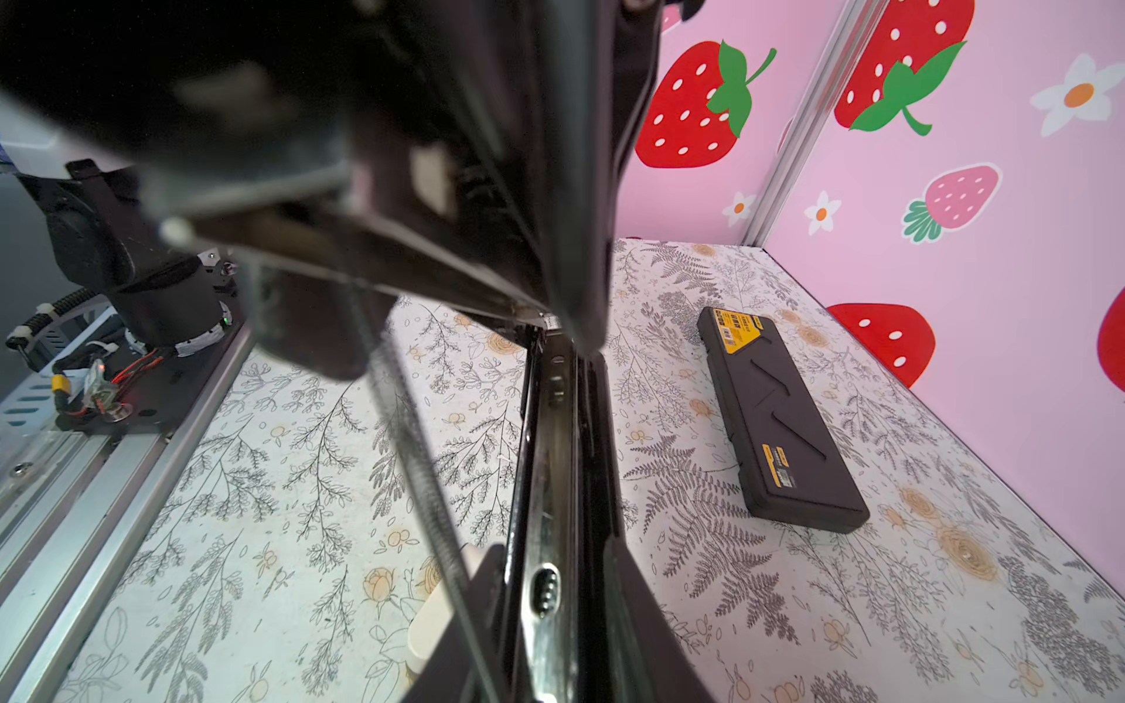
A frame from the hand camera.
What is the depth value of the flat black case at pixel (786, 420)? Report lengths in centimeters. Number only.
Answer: 36.4
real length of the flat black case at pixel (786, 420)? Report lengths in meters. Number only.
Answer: 0.245
